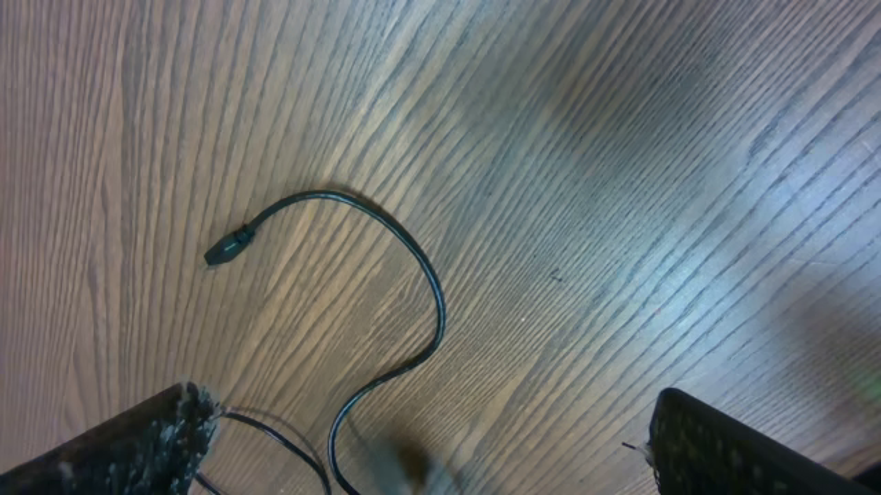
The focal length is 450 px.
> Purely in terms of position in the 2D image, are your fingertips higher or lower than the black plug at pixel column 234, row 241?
lower
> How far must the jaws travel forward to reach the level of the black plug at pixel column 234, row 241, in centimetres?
~18.0 cm
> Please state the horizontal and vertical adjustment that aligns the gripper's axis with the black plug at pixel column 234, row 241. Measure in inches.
left: 5.0 in, down: 1.6 in
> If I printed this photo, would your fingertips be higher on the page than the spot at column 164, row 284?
no
